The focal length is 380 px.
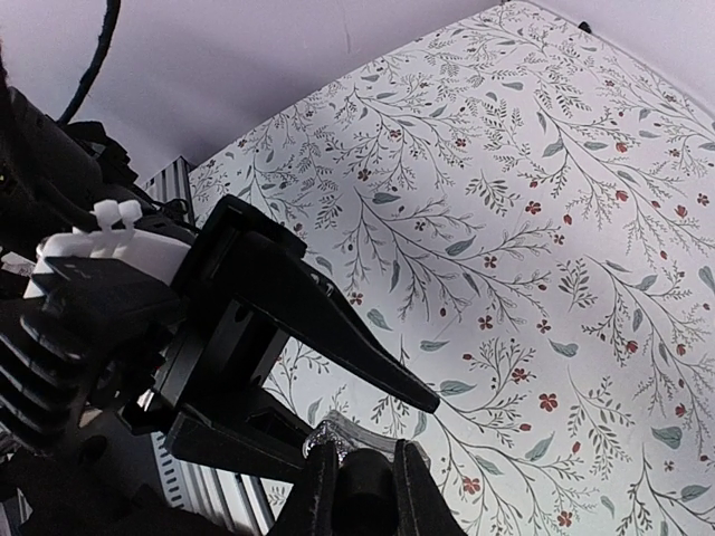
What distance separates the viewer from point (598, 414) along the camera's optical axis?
262 mm

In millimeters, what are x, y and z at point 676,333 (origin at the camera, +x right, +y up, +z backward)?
(292, -62, -261)

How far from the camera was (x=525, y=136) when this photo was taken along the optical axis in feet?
1.351

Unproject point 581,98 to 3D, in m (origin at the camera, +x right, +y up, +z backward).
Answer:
(0.294, 0.221, -0.411)

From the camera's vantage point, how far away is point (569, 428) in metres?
0.266

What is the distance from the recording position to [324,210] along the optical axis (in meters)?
0.458

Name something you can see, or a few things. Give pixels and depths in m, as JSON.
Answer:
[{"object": "black cap", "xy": [363, 496], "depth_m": 0.068}]

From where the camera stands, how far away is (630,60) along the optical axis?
1.355ft

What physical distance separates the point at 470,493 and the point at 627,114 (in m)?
0.471

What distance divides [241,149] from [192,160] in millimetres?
148

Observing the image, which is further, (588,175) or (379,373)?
(588,175)

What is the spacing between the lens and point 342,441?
10.4cm

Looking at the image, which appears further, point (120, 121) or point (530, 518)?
point (120, 121)

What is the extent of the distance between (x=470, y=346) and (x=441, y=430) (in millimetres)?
80

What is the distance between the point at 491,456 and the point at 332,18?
2.172ft

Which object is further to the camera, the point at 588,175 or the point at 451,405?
the point at 588,175

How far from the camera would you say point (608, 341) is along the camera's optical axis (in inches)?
11.22

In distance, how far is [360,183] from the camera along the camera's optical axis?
1.508ft
